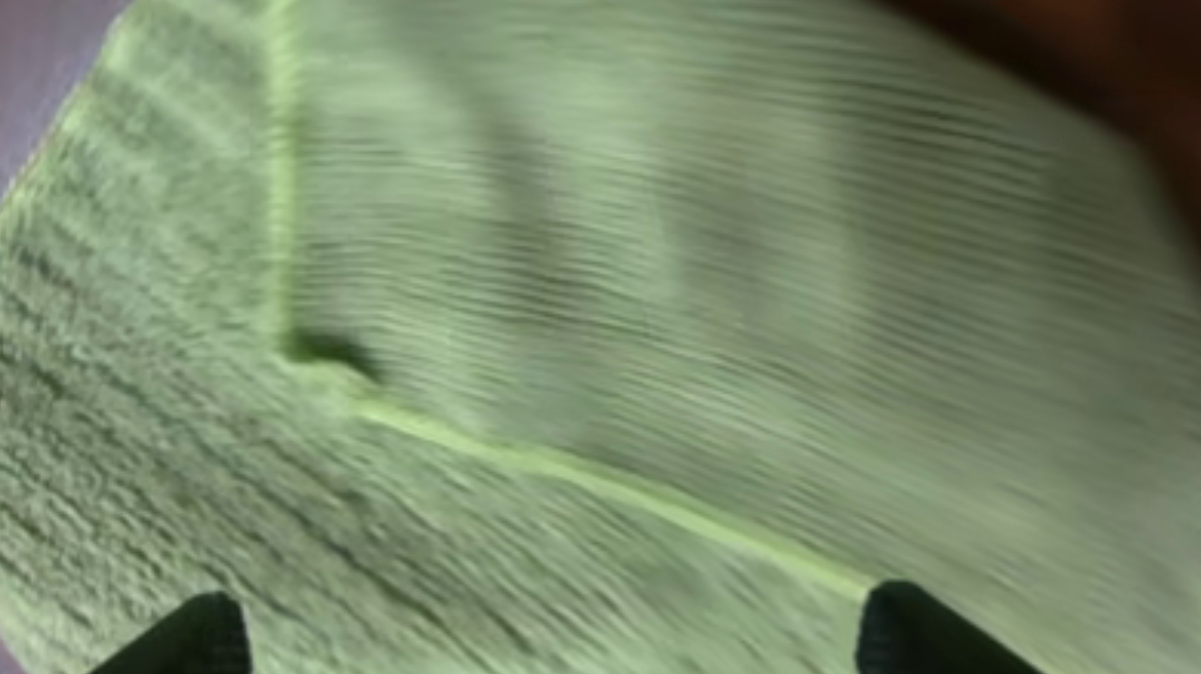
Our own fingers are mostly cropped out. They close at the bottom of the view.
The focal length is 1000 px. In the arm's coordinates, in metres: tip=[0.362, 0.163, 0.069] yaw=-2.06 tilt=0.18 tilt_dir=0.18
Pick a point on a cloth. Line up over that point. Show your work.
Cloth: pixel (549, 309)
Where the gripper would land: (589, 376)
Gap right in the image ≈ -0.007 m
Gap up in the image ≈ 0.012 m
Image right, in the arm's axes = (cos(yaw), sin(yaw)) = (cos(-2.06), sin(-2.06)) = (-0.470, -0.883)
Image up, in the arm's axes = (-sin(yaw), cos(yaw)) = (0.883, -0.470)
Move = gap right × image right + gap up × image up = -0.007 × (-0.470, -0.883) + 0.012 × (0.883, -0.470) = (0.014, 0.001) m
Target = tip + move = (0.362, 0.163) + (0.014, 0.001) = (0.376, 0.164) m
Length of the move = √(0.014² + 0.001²) = 0.014 m
Already lined up (within 0.02 m)? 0.014 < 0.02, so yes
